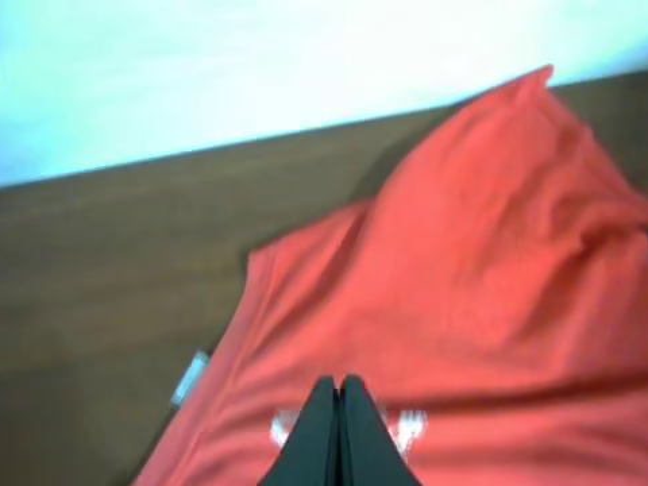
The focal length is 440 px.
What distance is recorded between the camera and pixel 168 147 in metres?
0.380

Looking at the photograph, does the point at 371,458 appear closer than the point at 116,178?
Yes

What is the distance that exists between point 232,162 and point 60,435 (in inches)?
9.57

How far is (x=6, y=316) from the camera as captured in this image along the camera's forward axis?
1.117 ft

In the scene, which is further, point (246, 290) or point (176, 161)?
point (176, 161)

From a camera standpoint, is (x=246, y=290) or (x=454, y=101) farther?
(x=454, y=101)

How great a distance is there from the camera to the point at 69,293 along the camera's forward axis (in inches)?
13.67

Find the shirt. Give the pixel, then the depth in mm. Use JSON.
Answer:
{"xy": [505, 272], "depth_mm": 360}

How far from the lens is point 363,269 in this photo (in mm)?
350

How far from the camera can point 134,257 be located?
1.176ft

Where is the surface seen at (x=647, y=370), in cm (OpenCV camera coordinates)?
(26.1, 10.3, 33.8)

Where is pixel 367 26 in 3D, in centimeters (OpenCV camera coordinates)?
(3.1, -15.1, 30.3)

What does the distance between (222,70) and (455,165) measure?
20.9 centimetres

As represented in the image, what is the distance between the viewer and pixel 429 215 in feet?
1.209

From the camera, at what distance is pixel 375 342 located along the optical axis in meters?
0.338

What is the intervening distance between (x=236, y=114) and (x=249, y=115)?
0.034 ft

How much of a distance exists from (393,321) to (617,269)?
203 millimetres

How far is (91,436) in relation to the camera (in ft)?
1.030
